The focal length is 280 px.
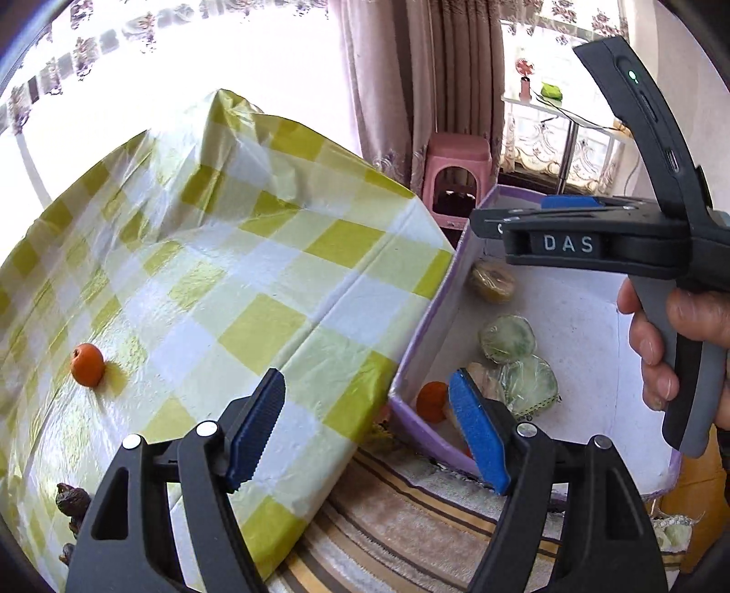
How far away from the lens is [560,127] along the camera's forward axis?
3.712 feet

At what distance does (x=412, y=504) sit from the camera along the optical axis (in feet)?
0.446

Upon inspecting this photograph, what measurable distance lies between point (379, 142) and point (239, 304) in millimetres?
946

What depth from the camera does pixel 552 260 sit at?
0.298ft

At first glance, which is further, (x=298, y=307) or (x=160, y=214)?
(x=160, y=214)

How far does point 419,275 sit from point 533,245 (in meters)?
0.129

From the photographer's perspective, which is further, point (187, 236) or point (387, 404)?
point (187, 236)

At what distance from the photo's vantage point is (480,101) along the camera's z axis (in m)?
1.054

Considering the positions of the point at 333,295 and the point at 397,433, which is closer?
the point at 397,433

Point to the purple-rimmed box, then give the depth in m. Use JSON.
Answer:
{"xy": [442, 294], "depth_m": 0.207}

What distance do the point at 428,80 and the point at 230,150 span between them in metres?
0.862

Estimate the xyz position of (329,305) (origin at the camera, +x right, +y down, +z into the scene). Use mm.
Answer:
(-28, 2, 212)

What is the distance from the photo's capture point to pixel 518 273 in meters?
0.358

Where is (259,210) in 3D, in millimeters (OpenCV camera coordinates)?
(-130, -111, 310)

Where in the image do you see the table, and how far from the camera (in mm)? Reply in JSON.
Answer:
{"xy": [256, 255], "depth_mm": 264}

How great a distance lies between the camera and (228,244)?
11.17 inches

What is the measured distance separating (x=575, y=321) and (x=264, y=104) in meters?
0.913

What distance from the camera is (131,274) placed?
0.285 metres

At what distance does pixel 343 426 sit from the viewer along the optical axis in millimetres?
154
